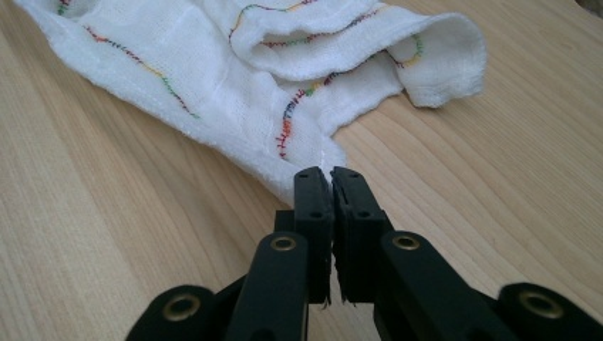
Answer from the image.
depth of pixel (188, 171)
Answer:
About 14 centimetres from the camera.
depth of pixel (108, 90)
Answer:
About 14 centimetres from the camera.
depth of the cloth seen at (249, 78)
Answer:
About 17 centimetres from the camera.
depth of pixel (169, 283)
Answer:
About 12 centimetres from the camera.
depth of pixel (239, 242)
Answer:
About 13 centimetres from the camera.
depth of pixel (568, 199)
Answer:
About 17 centimetres from the camera.
